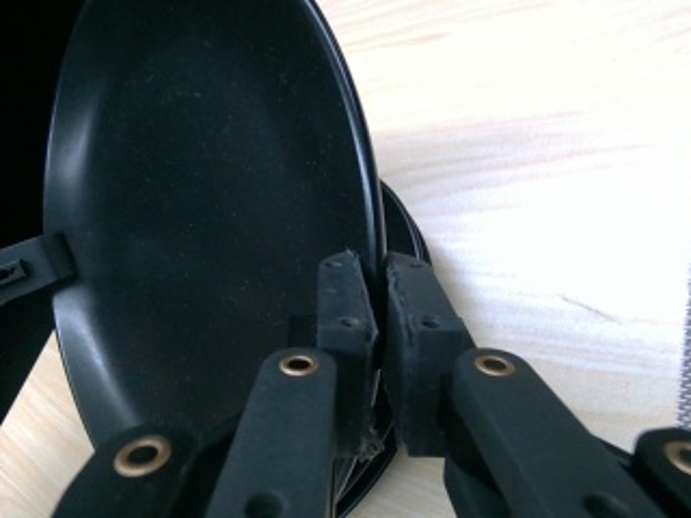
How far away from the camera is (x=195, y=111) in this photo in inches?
7.41

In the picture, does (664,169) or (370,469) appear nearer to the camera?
(370,469)

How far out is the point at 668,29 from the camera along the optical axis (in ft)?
0.766

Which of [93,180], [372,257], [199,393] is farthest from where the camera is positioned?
[93,180]

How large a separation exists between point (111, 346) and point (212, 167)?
11.0 centimetres

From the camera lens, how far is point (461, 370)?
0.070 m

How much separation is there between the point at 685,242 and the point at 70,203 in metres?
0.282

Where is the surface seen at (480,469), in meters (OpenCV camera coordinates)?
(0.019, 0.030, 0.068)

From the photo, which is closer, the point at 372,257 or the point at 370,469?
the point at 372,257

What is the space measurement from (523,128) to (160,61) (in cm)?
18.3

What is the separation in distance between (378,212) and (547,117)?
7.20 inches

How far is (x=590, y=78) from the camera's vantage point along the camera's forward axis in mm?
245

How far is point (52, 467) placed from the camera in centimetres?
34.8

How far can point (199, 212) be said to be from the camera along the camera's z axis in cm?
19.4

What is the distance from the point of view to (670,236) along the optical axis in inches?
7.44

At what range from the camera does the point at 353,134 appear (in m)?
0.108

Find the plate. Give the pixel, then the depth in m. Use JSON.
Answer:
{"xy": [206, 195], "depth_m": 0.192}

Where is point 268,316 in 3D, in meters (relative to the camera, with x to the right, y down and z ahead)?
(-0.028, 0.021, 0.172)
